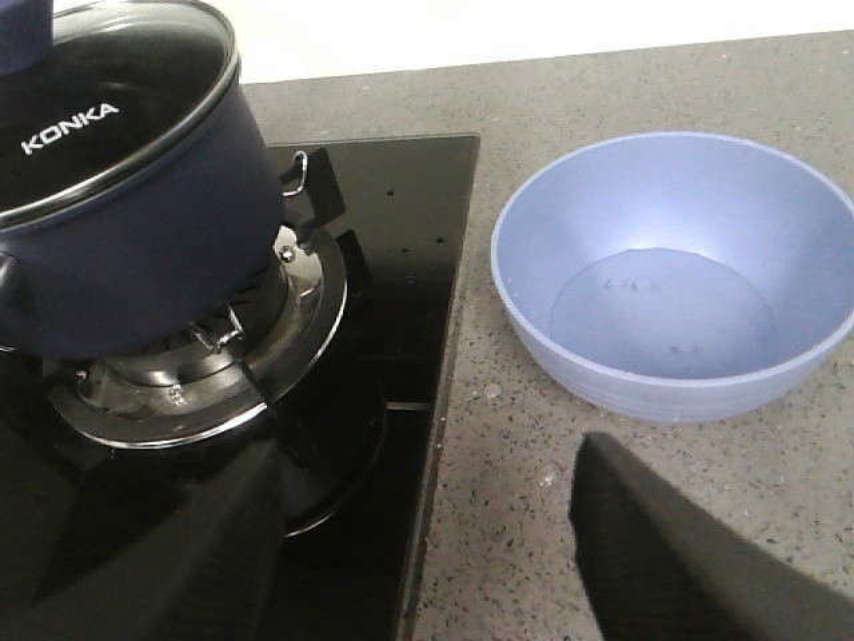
Q1. Which way should the dark blue knob slide to get closer to the centre of the photo, right or left?
A1. Right.

Q2. Which half of the photo could you skip when looking for the dark blue knob, left or right?
A2. Right.

